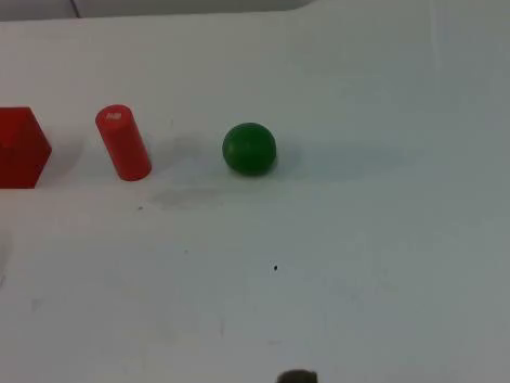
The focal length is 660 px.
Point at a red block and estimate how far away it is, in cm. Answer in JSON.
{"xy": [25, 149], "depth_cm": 53.8}
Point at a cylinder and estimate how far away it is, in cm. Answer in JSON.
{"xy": [116, 124], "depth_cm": 51.0}
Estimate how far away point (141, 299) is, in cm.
47.6
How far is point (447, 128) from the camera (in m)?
0.582
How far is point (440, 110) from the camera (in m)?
0.599
